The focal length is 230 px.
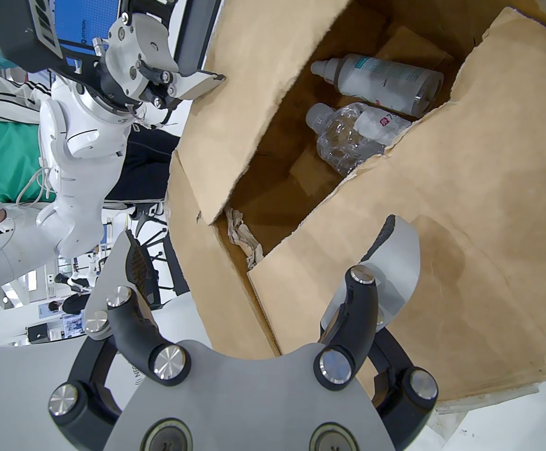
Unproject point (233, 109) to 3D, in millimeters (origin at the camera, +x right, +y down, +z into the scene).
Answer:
(-36, -99, 186)

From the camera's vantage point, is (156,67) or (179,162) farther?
(179,162)

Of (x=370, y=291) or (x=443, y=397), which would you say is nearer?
(x=370, y=291)

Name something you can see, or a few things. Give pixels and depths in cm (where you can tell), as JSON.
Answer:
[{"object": "crumpled clear plastic bottle", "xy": [348, 142]}, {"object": "white bottle", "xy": [380, 83], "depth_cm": 20.3}]

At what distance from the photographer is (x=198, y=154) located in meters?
0.231

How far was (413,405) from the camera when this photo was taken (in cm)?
6.6

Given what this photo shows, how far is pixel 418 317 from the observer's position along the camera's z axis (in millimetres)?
113

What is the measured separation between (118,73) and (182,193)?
0.457 ft

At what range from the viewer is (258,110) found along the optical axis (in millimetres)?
168

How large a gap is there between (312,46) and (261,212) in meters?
0.177

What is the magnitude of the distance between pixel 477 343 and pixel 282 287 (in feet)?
0.387

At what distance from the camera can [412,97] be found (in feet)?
0.618

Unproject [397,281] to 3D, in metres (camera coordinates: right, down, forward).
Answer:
(0.045, 0.021, 0.085)

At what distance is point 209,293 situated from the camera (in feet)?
0.836

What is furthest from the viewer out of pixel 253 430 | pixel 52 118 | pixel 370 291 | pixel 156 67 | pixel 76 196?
pixel 76 196

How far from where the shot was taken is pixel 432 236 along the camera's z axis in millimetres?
104

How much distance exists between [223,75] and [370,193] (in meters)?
0.161

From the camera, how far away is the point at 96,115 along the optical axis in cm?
23.9
